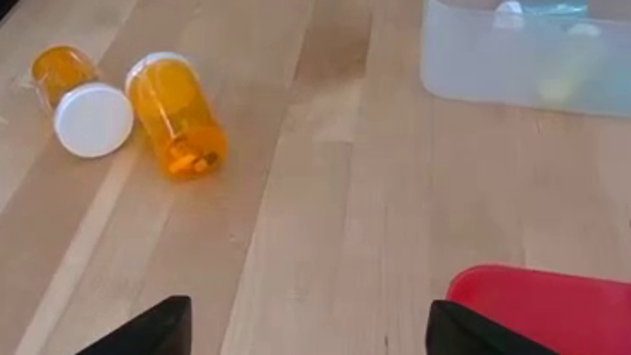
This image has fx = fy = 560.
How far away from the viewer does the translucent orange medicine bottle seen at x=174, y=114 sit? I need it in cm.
The camera is 31.4 cm from the translucent orange medicine bottle seen at x=174, y=114.
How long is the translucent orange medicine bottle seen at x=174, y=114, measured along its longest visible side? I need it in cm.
close to 7.6 cm
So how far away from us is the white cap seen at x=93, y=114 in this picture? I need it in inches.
12.6 in from the camera.
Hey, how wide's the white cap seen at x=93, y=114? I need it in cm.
Around 4.5 cm across.
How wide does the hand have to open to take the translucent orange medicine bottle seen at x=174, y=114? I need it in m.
Approximately 0.039 m.
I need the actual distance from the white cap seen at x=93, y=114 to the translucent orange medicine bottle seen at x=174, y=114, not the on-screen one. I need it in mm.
48 mm
